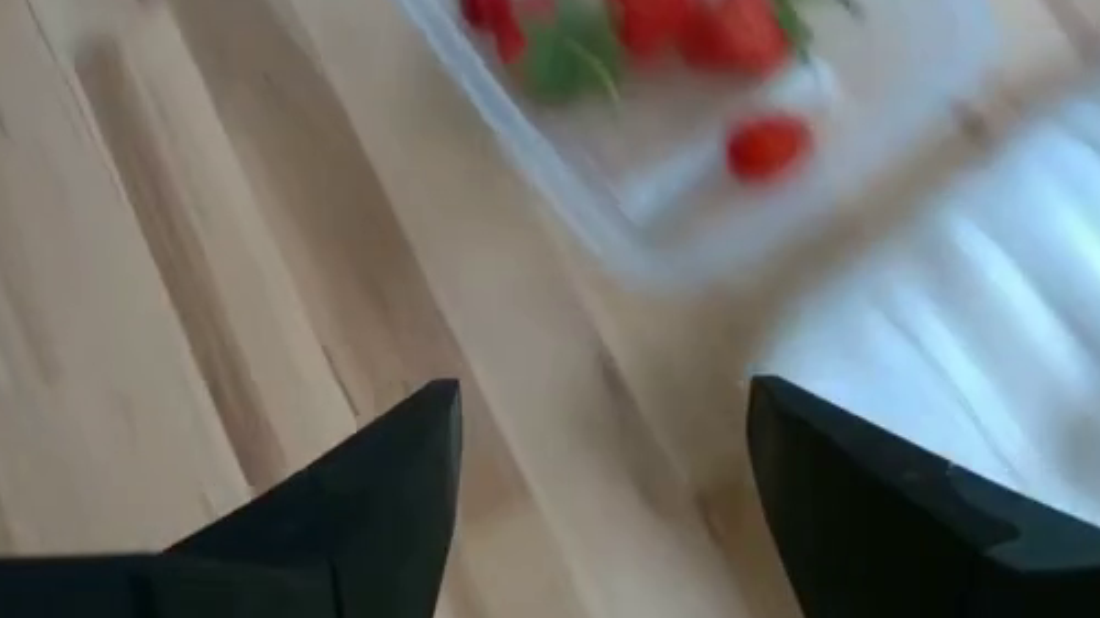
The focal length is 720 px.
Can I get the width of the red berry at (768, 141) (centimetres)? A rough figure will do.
about 3cm

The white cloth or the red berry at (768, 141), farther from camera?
the red berry

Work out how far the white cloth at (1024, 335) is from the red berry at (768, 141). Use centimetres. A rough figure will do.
about 9cm

